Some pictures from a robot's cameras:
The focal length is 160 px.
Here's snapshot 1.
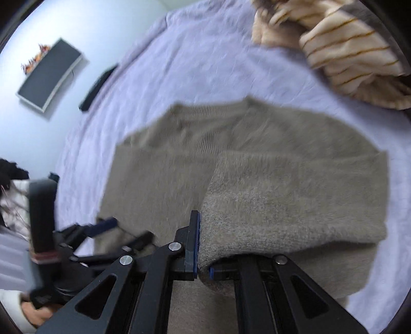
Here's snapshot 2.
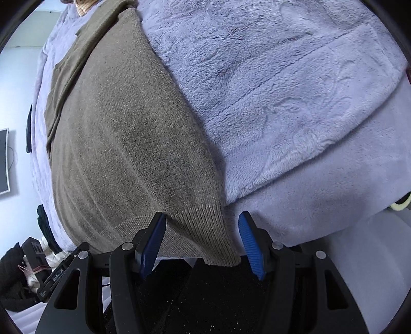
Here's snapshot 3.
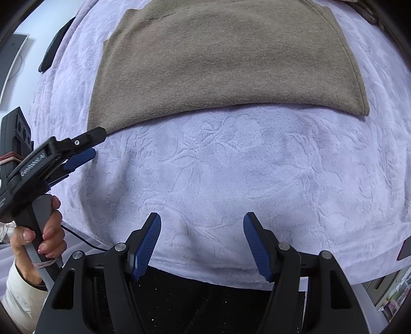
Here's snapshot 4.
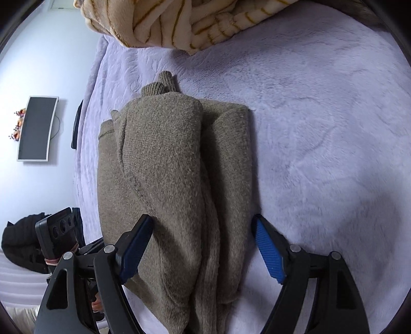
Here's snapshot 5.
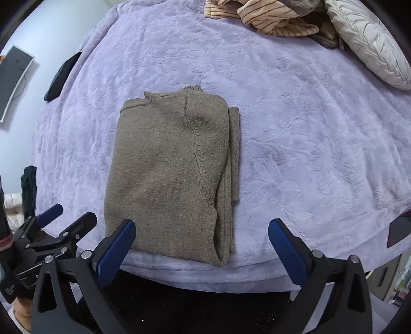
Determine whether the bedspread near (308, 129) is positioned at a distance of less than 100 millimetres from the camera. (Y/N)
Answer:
N.
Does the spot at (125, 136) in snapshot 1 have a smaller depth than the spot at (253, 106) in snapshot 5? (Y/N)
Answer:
N.
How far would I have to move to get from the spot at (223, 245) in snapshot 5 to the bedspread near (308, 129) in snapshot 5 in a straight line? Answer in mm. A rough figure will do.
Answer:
236 millimetres.
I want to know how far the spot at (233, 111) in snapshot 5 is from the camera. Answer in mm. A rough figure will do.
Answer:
242 millimetres.
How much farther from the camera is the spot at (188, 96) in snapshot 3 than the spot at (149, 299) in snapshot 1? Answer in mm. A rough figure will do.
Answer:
111 millimetres.
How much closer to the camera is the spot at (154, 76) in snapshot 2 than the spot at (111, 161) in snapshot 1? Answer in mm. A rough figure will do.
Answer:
208 millimetres.
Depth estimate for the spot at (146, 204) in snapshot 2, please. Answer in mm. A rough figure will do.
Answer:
132 millimetres.
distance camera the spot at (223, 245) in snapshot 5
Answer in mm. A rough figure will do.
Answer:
191 millimetres.
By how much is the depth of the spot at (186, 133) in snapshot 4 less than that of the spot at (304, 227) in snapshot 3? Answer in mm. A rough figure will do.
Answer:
37 millimetres.
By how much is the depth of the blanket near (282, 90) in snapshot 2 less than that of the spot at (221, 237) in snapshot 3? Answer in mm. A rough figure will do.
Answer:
93 millimetres.
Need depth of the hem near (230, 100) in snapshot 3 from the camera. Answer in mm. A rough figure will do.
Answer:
143 millimetres.
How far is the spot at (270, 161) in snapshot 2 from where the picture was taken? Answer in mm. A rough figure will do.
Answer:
86 millimetres.
